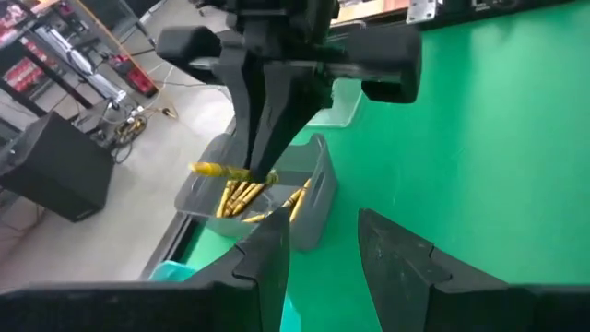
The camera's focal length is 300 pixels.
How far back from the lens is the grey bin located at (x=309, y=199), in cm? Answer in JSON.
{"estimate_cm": 33.5}
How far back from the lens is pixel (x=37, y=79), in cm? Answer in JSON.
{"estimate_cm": 323.6}
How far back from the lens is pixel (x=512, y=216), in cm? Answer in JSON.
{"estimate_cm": 30.8}
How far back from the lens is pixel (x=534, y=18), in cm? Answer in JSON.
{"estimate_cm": 47.0}
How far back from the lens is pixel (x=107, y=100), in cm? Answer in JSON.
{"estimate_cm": 323.9}
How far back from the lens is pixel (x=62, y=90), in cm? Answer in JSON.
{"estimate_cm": 350.7}
